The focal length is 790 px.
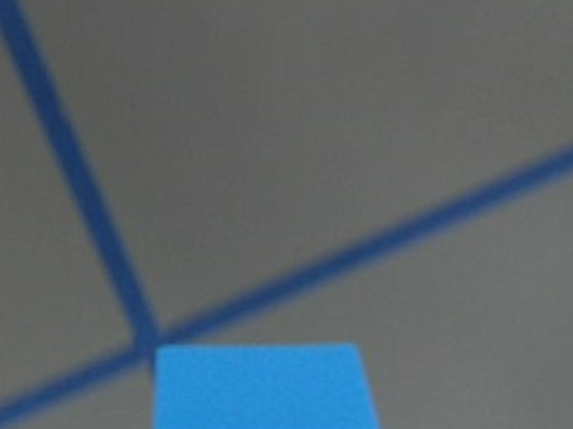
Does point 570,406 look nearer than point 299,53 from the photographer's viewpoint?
No

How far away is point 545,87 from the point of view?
30.8 cm

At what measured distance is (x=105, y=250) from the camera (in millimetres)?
285

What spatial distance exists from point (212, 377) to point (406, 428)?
0.747 ft

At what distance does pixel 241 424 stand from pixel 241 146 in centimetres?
17.5

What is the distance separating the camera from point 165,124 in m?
0.276

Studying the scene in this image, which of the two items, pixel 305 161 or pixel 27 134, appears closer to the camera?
pixel 27 134

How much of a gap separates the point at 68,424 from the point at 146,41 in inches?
5.98

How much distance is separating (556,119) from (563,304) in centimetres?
7.9

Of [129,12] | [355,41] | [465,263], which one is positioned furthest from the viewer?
[465,263]

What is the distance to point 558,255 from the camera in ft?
1.092

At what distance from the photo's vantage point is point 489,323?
1.097ft

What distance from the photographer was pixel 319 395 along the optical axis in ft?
0.415

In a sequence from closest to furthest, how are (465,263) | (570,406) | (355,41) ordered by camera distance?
(355,41), (465,263), (570,406)

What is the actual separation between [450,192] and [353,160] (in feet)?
0.137

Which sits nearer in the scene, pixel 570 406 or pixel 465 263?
pixel 465 263

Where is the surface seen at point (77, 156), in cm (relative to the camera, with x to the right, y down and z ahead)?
(-7.4, -2.0, 27.2)

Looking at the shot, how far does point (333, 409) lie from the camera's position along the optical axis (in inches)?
4.88

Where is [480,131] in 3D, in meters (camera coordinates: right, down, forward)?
(0.073, -0.032, 0.307)

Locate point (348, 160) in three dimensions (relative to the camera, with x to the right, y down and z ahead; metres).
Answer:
(0.023, -0.020, 0.298)

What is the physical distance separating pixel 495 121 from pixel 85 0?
0.520ft

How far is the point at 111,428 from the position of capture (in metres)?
0.310

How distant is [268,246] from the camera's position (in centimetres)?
30.1
